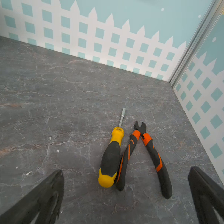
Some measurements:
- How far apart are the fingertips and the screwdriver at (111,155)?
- 12.5 cm
